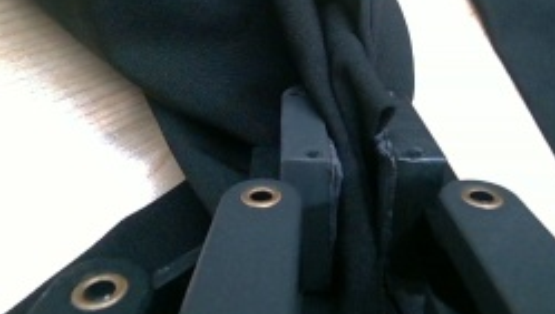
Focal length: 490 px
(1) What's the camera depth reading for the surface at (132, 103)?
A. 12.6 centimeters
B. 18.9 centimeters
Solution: A
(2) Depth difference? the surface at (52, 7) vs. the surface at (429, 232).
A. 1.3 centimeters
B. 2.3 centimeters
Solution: B
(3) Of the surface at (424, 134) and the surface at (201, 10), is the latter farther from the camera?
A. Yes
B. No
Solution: A
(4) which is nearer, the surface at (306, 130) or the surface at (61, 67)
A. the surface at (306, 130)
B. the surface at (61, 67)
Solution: A
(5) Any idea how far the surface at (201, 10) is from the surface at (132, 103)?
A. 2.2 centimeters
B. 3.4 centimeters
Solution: B
